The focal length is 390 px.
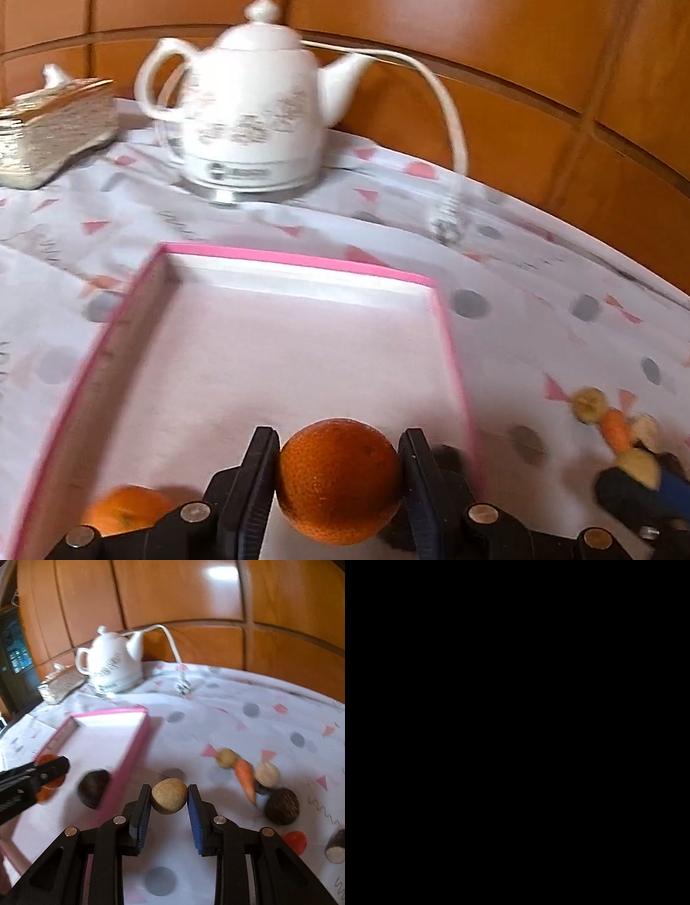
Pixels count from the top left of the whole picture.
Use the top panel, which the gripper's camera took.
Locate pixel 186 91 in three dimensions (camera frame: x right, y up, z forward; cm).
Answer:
(-14.5, 18.1, 31.7)

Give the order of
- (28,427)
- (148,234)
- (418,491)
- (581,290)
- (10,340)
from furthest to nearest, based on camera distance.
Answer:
(581,290)
(148,234)
(10,340)
(28,427)
(418,491)

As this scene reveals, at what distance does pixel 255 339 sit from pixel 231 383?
3.5 cm

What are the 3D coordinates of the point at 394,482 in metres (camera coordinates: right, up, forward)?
(0.014, -0.056, 0.099)

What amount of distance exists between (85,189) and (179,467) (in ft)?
1.11

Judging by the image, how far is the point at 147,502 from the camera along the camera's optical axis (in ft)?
0.36

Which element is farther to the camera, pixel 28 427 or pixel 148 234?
pixel 148 234

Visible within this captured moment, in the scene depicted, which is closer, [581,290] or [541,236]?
[581,290]

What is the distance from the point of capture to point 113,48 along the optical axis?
0.48 metres

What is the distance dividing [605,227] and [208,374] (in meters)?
0.48

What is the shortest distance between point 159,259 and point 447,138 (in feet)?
1.16

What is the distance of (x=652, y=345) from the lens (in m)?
0.30

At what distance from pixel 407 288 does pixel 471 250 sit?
13.5cm

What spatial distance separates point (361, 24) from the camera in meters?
0.39

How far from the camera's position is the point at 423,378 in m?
0.22

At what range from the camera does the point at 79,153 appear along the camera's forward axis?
40.3 cm

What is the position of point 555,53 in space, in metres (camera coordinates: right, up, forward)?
(0.231, 0.261, 0.341)

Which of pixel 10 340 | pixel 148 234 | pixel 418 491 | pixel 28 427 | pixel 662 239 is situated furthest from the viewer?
pixel 662 239

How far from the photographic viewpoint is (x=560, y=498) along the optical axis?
0.563 feet

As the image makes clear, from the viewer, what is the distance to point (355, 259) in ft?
1.00

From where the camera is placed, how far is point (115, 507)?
10.3 cm

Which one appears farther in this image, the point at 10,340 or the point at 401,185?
the point at 401,185

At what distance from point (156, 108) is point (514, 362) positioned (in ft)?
1.33
